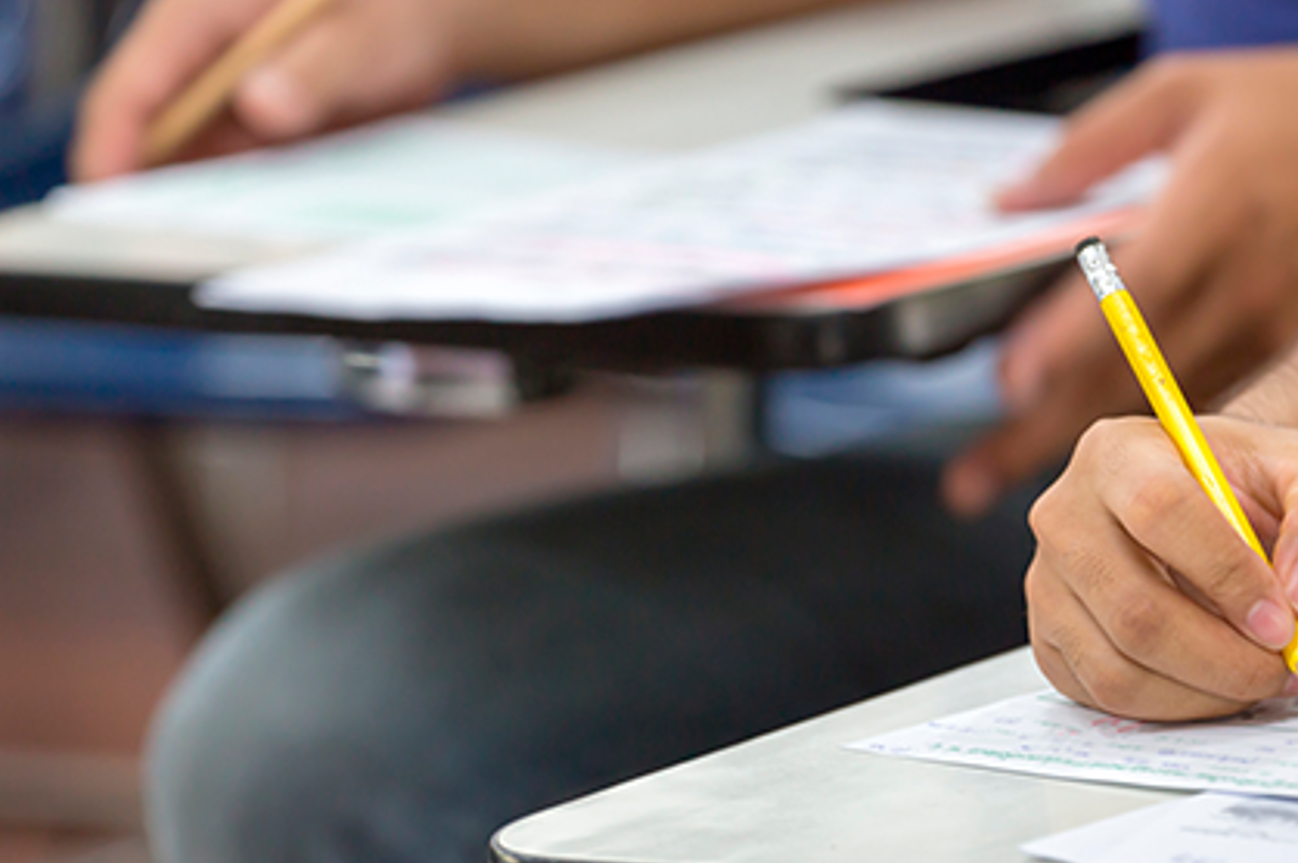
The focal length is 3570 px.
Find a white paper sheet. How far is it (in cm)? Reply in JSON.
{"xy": [700, 225], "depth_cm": 116.7}
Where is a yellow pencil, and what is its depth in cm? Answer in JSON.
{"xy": [1181, 426], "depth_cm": 84.4}
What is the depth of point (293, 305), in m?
1.097
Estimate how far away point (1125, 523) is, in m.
0.829
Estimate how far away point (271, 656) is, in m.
1.232
